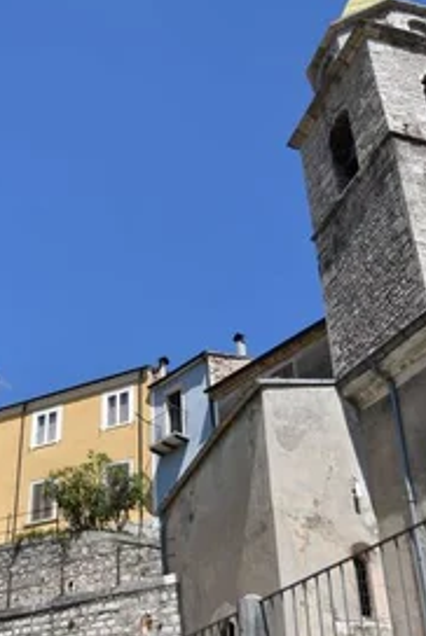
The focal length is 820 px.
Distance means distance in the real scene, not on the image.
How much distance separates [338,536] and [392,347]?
2890 mm

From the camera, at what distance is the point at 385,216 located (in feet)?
48.7

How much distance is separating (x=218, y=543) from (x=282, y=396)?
2.54 metres

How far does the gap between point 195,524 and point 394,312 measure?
4.89 m

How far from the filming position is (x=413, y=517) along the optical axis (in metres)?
11.2

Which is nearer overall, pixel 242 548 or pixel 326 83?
pixel 242 548

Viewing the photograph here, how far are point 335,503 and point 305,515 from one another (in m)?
0.58

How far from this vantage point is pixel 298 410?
41.6 ft

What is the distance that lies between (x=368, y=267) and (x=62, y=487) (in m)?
14.0

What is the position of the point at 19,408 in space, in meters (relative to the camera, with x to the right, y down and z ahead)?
(-8.35, 3.92, 34.74)

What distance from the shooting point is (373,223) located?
15.1 m

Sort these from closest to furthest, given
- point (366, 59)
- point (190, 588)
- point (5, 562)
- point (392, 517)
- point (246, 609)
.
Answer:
point (246, 609)
point (392, 517)
point (190, 588)
point (366, 59)
point (5, 562)

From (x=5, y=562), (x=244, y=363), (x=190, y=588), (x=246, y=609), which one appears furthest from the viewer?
(x=244, y=363)

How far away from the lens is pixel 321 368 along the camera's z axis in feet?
72.6

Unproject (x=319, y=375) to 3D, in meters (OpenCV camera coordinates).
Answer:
(2.75, 1.55, 21.97)

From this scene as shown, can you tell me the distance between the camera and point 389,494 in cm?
1187

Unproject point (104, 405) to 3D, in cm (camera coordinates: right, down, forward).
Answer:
(-447, 363, 3329)

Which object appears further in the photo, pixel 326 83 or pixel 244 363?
pixel 244 363

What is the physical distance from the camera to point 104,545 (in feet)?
72.0

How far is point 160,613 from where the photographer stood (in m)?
17.8

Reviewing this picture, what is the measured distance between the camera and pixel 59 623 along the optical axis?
1849 cm

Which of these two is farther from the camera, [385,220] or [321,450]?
[385,220]

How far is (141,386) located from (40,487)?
571 centimetres
